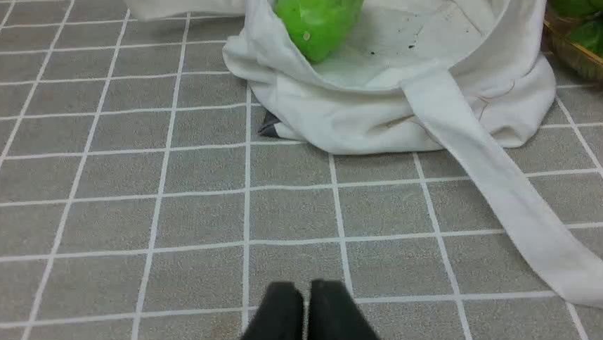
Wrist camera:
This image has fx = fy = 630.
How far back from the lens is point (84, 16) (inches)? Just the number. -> 18.9
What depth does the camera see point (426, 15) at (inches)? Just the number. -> 18.3
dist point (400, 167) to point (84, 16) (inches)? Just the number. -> 11.0
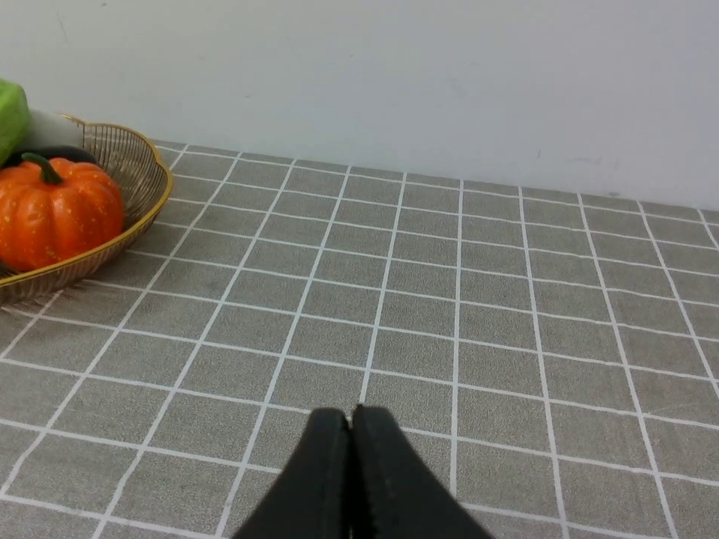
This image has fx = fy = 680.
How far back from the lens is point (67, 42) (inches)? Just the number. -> 21.8
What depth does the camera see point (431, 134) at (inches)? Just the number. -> 21.8
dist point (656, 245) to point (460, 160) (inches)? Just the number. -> 6.4
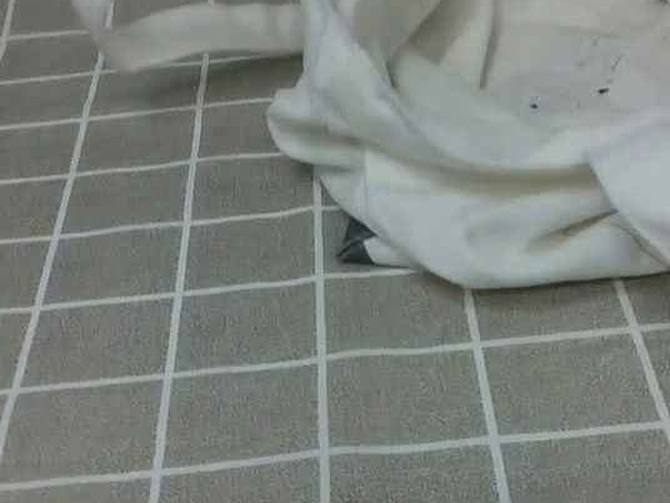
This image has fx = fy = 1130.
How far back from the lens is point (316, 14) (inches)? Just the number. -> 14.7
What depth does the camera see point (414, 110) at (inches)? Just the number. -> 16.2
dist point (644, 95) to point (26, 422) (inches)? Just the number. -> 10.0
